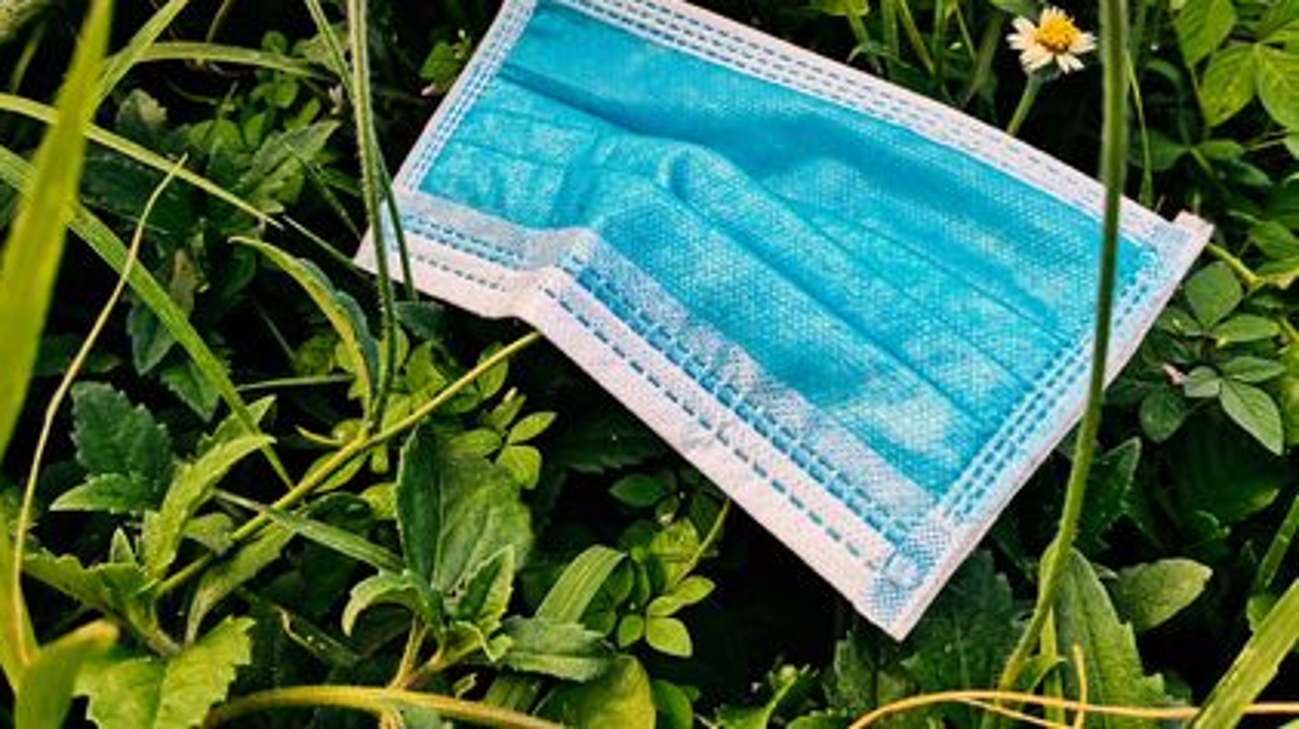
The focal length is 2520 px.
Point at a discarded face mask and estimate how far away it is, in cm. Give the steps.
Location: (780, 266)
Opposite edges: (454, 87), (1069, 426)
Size in the image = √((1069 - 454)² + (426 - 87)²) = 702 px
Real size ≈ 16.8 cm
Distance = focal length × real size / size in the image = 2520 × 16.8 / 702 = 60.3 cm
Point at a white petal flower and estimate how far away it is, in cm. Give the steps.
Location: (1051, 41)
Opposite edges: (1011, 38), (1094, 44)
Size in the image = √((1094 - 1011)² + (44 - 38)²) = 83 px
Real size ≈ 2.1 cm
Distance = focal length × real size / size in the image = 2520 × 2.1 / 83 = 63.8 cm
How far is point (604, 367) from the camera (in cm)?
59.7
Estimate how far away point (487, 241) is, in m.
0.631
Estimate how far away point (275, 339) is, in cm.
63.6
